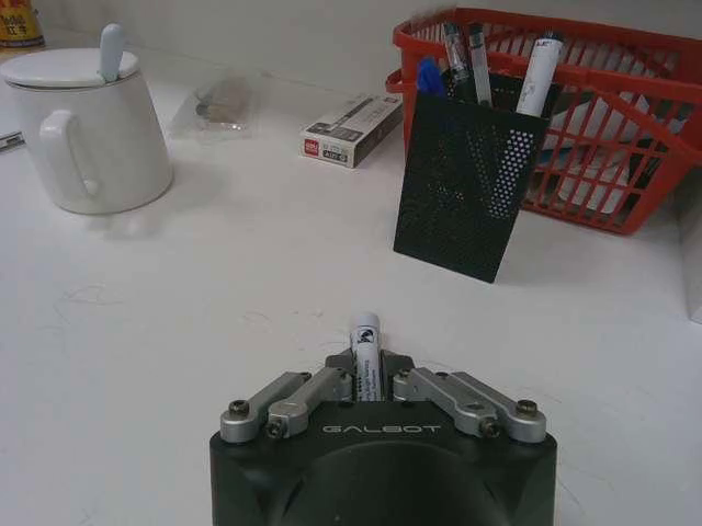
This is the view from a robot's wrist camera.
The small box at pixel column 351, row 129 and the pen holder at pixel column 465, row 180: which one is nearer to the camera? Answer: The pen holder
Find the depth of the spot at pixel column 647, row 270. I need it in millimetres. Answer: 299 millimetres
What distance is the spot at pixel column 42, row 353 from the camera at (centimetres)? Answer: 22.3 centimetres
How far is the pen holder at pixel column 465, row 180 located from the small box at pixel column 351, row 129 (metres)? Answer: 0.189 metres
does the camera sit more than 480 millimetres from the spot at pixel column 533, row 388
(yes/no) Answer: No
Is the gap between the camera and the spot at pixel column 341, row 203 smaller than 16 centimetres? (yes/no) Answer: No
